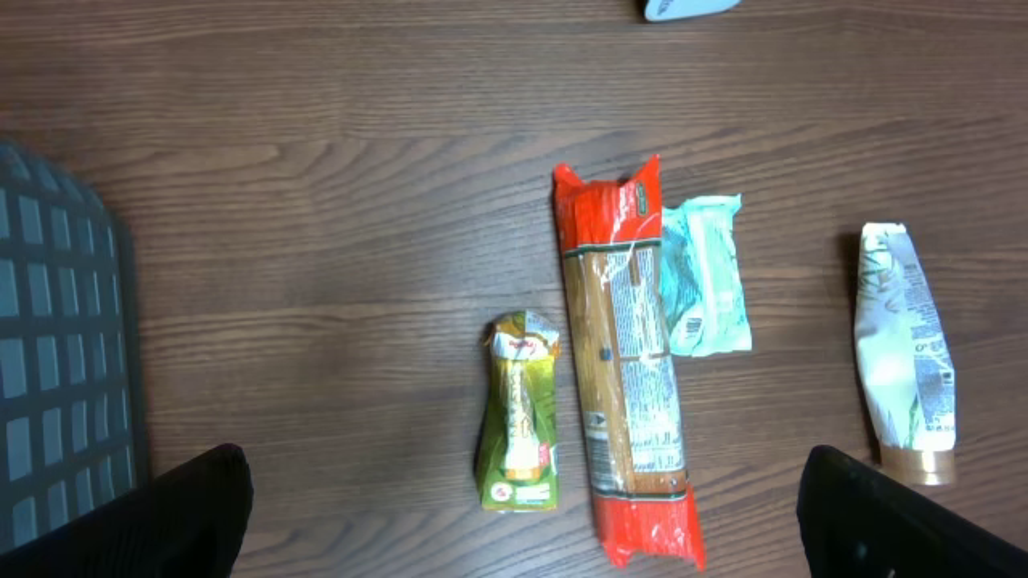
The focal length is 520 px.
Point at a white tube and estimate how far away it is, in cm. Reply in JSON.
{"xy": [908, 376], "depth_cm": 41.7}
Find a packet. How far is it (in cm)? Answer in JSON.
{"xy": [607, 211], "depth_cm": 37.2}
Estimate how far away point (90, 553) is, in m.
0.062
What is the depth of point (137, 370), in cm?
36.0
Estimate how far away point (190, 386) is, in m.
0.374
